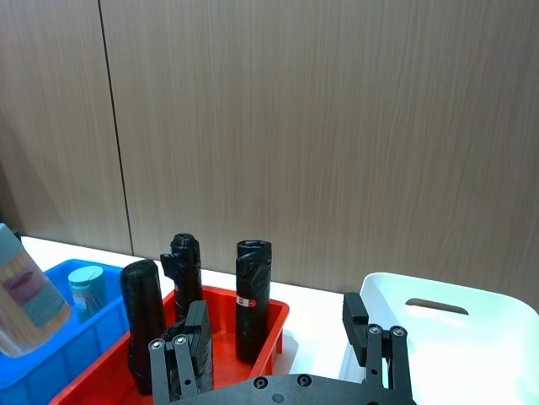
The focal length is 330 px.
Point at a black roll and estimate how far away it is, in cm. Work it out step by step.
Location: (253, 261)
Opposite edges: (237, 302), (268, 302)
Size in pixels = 268 - 237 = 31 px
True size ~ 4.1 cm
Distance from the camera = focal length * true size / size in pixels = 330 * 4.1 / 31 = 43.6 cm
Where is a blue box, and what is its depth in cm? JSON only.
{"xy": [32, 377], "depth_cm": 34.8}
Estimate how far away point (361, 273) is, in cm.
59.9
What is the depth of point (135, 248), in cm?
74.3
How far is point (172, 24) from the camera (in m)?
0.56
